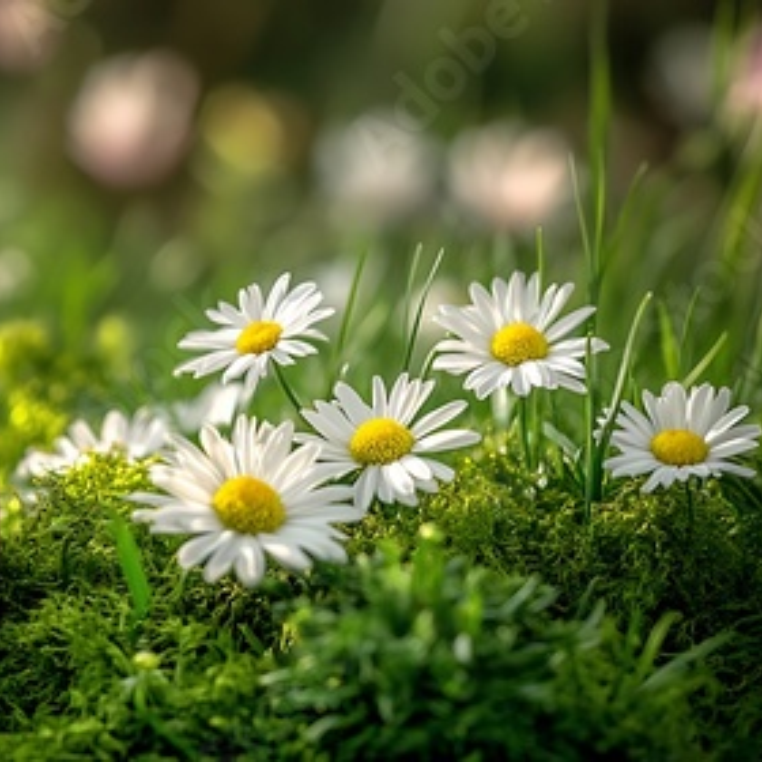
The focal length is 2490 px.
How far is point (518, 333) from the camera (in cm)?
35.5
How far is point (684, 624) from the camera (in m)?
0.35
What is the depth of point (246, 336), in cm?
36.1
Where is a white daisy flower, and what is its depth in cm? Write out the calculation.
Position in the image: (249, 502)
Edges: (134, 493), (360, 518)
Size in the image = √((360 − 134)² + (518 − 493)²) = 227 px
True size ≈ 3.0 cm
Depth = focal length × true size / size in the image = 2490 × 3.0 / 227 = 32.9 cm
